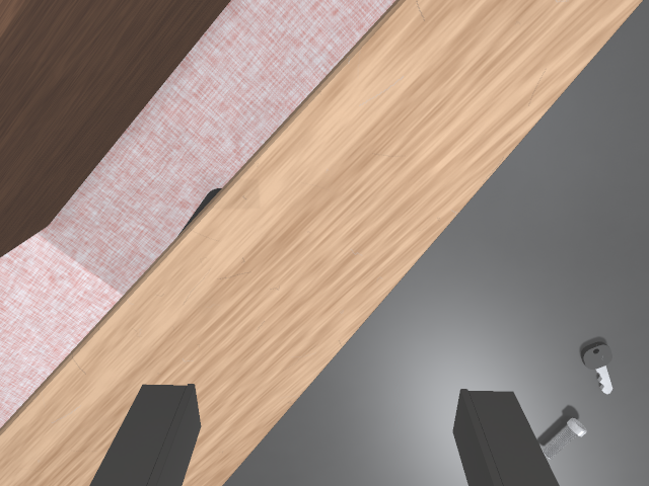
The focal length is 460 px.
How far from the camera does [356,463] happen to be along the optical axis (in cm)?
34.2

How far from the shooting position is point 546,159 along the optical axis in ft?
0.847

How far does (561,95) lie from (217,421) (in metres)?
0.298

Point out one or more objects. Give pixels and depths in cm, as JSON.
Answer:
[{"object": "bolt", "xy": [565, 437], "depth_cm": 32.8}, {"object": "key", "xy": [598, 362], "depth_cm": 30.9}]

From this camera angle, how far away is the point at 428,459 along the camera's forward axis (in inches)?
13.51

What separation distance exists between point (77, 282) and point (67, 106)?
30.35 inches

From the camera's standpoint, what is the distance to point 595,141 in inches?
10.04

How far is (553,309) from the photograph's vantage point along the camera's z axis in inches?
11.67

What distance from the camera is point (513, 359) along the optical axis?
0.311 m

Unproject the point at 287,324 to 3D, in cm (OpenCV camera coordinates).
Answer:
(-2.4, 5.2, 29.4)

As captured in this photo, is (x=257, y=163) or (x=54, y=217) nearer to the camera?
(x=257, y=163)

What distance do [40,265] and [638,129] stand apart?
1.405m

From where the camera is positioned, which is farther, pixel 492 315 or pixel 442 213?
pixel 492 315

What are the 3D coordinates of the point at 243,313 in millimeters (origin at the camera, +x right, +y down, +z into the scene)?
(-51, 45, 290)

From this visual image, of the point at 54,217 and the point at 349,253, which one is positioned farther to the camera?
the point at 54,217

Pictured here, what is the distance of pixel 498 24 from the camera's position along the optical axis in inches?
9.09

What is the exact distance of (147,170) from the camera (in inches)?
46.43

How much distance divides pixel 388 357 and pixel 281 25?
3.160ft
